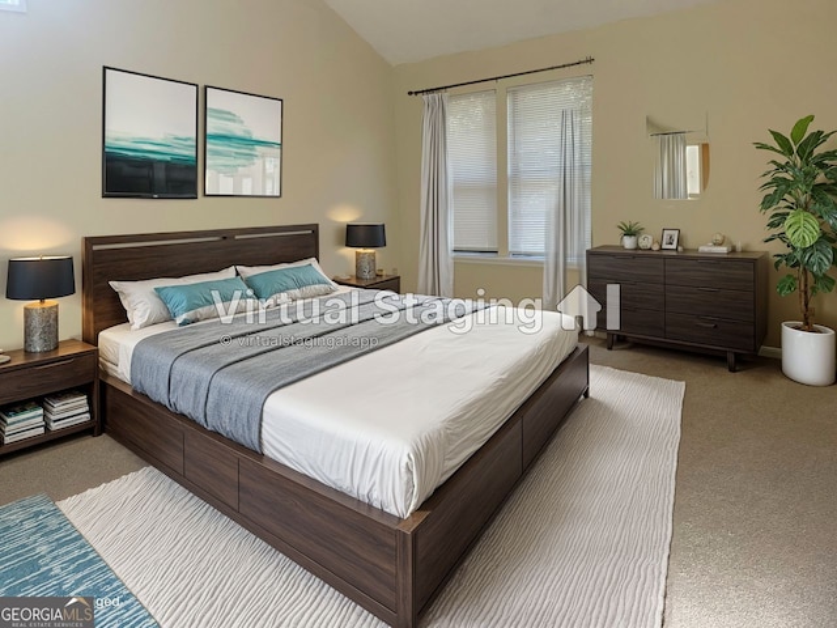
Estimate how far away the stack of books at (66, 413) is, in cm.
301.4
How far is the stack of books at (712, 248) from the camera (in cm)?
420.7
